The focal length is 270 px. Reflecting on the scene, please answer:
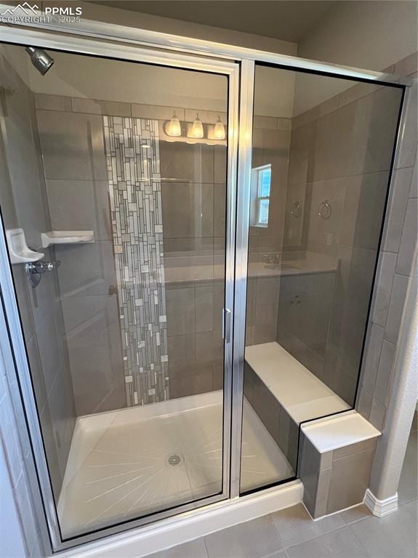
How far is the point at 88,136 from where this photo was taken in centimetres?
151

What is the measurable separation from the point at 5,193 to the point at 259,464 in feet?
5.82

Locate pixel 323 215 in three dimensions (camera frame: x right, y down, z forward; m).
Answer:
(0.73, -0.40, 1.73)

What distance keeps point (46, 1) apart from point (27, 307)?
1578mm

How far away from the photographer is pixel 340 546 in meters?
1.22

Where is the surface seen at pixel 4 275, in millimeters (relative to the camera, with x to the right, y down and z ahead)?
(-646, -10, 858)

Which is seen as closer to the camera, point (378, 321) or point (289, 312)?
point (378, 321)

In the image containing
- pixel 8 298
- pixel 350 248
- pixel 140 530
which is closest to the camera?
pixel 8 298

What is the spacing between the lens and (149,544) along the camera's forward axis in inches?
47.1

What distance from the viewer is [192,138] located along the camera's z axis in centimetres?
167

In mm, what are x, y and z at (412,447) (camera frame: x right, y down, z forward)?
(1311, 1084, 1748)

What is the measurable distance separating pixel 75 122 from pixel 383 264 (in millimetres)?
1746

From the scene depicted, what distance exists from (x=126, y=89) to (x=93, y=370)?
67.1 inches

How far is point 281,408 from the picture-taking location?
1.56 metres

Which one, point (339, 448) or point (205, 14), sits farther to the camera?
point (205, 14)

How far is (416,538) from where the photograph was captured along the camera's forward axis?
1.25 metres

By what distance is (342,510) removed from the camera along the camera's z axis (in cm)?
138

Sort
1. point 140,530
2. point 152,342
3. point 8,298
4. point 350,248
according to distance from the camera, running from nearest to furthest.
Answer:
point 8,298 < point 140,530 < point 350,248 < point 152,342

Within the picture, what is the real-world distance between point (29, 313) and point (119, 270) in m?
0.67

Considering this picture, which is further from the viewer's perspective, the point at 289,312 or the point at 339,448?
the point at 289,312

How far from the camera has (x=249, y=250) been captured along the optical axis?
118 cm

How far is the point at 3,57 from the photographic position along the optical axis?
102 centimetres

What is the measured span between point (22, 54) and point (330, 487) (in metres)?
2.29
